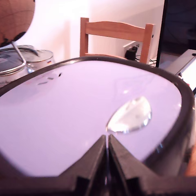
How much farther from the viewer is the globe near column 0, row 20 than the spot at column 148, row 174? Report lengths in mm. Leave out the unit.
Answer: 347
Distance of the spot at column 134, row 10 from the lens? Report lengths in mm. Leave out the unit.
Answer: 1205
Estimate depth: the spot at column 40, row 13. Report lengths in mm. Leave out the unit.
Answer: 726
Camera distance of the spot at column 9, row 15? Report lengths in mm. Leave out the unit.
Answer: 427
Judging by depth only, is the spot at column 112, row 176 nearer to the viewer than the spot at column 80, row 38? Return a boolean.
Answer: true
